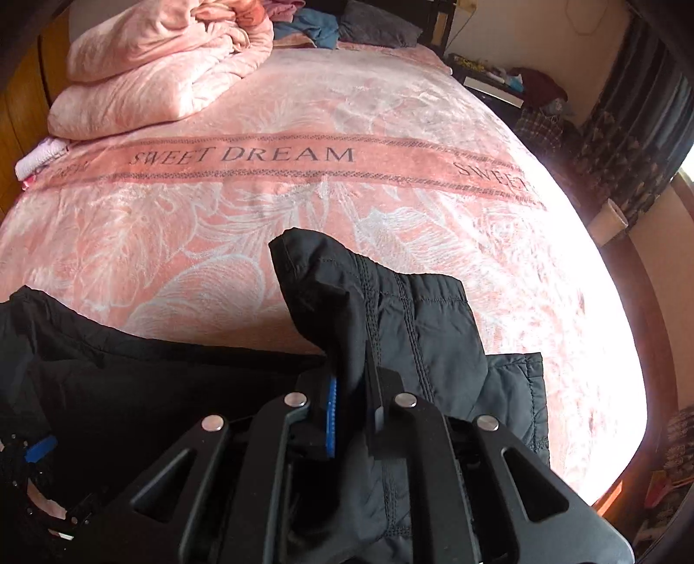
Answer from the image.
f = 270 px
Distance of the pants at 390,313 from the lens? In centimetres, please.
20.4 centimetres

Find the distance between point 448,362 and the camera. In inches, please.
7.6 inches

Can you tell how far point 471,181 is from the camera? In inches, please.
14.9 inches

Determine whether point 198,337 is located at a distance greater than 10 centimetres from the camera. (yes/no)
Yes

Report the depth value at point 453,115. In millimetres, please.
531 millimetres

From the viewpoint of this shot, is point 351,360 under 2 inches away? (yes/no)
No

